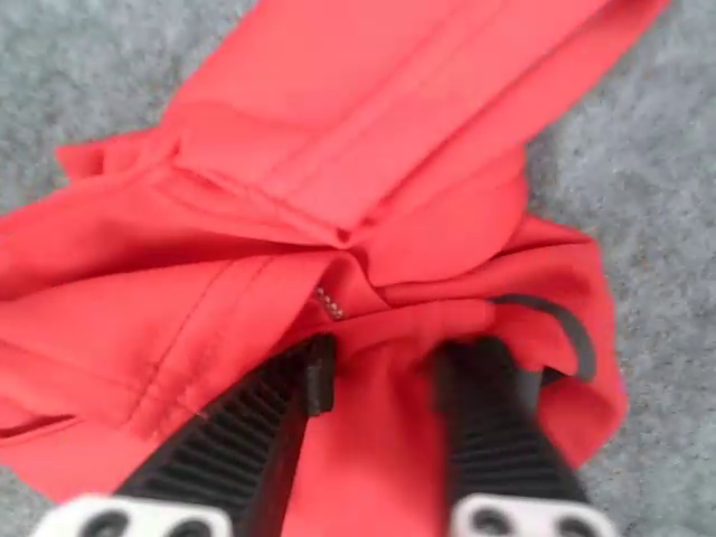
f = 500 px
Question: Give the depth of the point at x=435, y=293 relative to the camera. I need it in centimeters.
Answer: Roughly 13.3 centimeters.

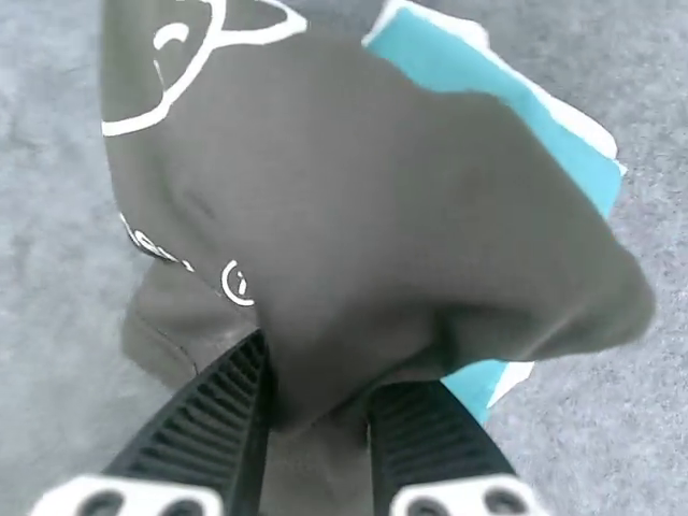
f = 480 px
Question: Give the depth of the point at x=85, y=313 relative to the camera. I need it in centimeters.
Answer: Roughly 23.9 centimeters.

